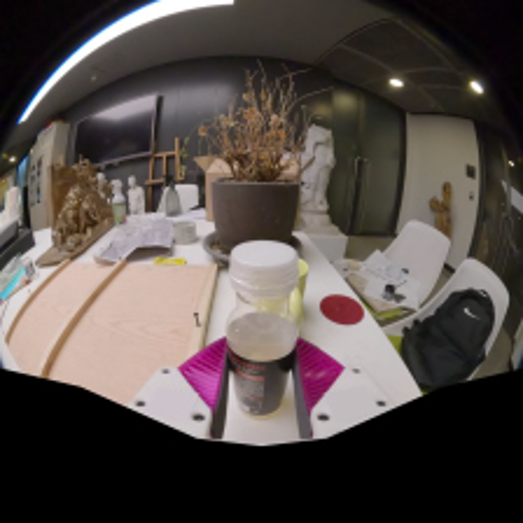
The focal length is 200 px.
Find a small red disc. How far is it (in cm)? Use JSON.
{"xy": [339, 309], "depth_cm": 36.5}
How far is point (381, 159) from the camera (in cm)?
267.4
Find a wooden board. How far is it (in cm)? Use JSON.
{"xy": [103, 330], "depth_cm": 25.5}
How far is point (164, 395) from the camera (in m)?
0.069
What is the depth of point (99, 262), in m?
0.465
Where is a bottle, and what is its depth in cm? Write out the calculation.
Location: (262, 328)
Edges: (227, 329), (297, 329)
Span in the image = 297 - 227 = 70 px
Physical span ≈ 4.0 cm
Depth = focal length · physical span / span in the image = 200 · 4.0 / 70 = 11.4 cm
